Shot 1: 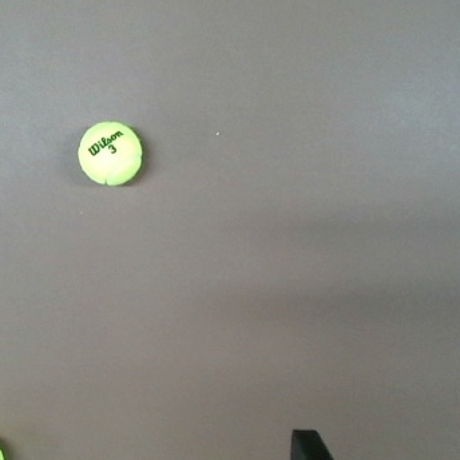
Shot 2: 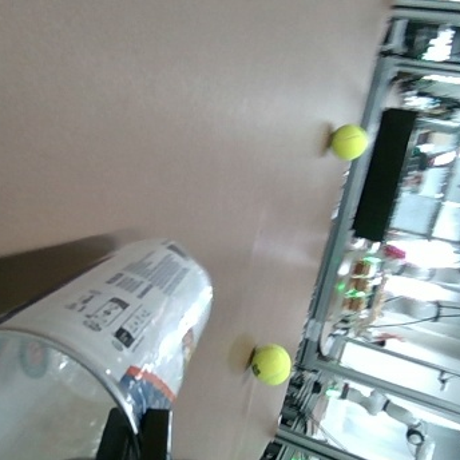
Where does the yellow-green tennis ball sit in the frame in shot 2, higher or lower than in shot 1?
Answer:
lower
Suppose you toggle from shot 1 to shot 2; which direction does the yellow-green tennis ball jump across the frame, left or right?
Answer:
right
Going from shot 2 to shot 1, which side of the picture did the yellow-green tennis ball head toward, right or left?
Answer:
left
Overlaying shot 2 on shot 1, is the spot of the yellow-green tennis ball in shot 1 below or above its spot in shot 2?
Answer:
above
